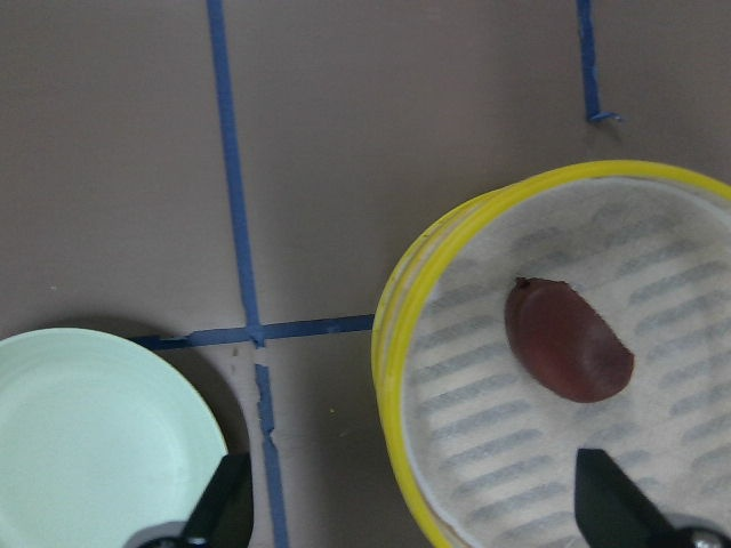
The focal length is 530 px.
Going straight from the surface at (460, 469) to the surface at (145, 56) covers thirty-five centimetres.
The distance between the lens and the surface at (601, 117) is thirty-seven centimetres.
From where the picture was taken, the surface at (540, 57) is about thirty-seven centimetres away.
